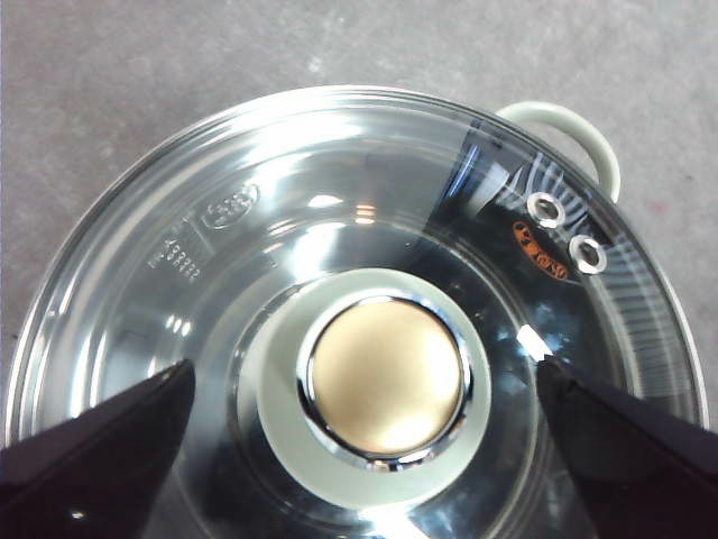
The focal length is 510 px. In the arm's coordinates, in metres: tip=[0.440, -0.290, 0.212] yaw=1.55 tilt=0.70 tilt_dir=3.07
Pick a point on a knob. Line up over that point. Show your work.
Knob: at (381, 383)
Going straight down, the gripper lands at: (367, 373)
Gap right in the image ≈ 0.004 m
Gap up in the image ≈ -0.003 m
Image right, in the arm's axes = (cos(yaw), sin(yaw)) = (cos(1.55), sin(1.55)) = (0.021, 1.000)
Image up, in the arm's axes = (-sin(yaw), cos(yaw)) = (-1.000, 0.021)
Move = gap right * image right + gap up * image up = 0.004 * (0.021, 1.000) + (-0.003) * (-1.000, 0.021) = (0.003, 0.004) m
Goal = tip + move = (0.440, -0.290) + (0.003, 0.004) = (0.443, -0.286) m
Length of the move = sqrt(0.003^2 + 0.004^2) = 0.005 m
Already lined up (within 0.02 m)? 0.005 < 0.02, so yes
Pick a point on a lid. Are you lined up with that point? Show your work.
Lid: at (226, 258)
Going straight down, the gripper lands at: (367, 373)
Gap right in the image ≈ -0.059 m
Gap up in the image ≈ 0.062 m
Image right, in the arm's axes = (cos(yaw), sin(yaw)) = (cos(1.55), sin(1.55)) = (0.021, 1.000)
Image up, in the arm's axes = (-sin(yaw), cos(yaw)) = (-1.000, 0.021)
Move = gap right * image right + gap up * image up = -0.059 * (0.021, 1.000) + 0.062 * (-1.000, 0.021) = (-0.063, -0.058) m
Goal = tip + move = (0.440, -0.290) + (-0.063, -0.058) = (0.377, -0.348) m
Length of the move = sqrt((-0.063)^2 + (-0.058)^2) = 0.086 m
Lined up (within 0.02 m)? 0.086 >= 0.02, so no
